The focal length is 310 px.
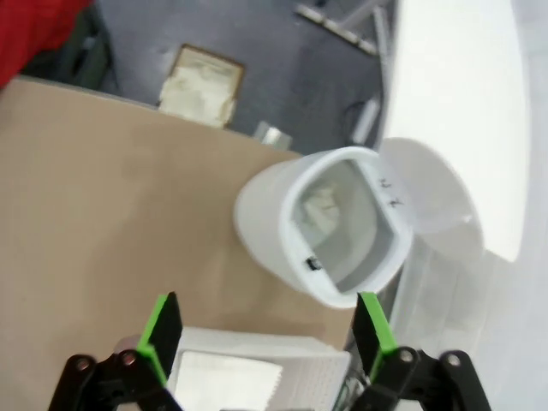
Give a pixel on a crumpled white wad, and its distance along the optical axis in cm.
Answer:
[322, 206], 37.9 cm

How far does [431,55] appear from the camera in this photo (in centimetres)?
50.3

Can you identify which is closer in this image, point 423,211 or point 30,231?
point 423,211

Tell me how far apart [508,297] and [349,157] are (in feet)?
3.933

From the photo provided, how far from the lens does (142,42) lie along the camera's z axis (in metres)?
1.076

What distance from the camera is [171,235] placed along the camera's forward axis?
0.333 metres

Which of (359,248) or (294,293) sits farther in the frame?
(294,293)

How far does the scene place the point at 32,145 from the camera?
262 mm

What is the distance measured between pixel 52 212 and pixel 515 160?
3.209 feet

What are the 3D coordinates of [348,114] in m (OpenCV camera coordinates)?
(0.367, -0.481, 1.452)

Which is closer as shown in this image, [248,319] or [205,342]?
[205,342]

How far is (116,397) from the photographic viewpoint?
0.077 meters

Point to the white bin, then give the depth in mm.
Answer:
(283, 230), 236 mm

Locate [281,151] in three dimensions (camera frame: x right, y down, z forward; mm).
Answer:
(9, -74, 379)

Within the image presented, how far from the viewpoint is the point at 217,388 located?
1.170ft

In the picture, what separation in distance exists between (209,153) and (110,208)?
0.126m

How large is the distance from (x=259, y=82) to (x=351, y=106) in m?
0.487

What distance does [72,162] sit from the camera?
0.284 meters

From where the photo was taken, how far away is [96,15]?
680mm
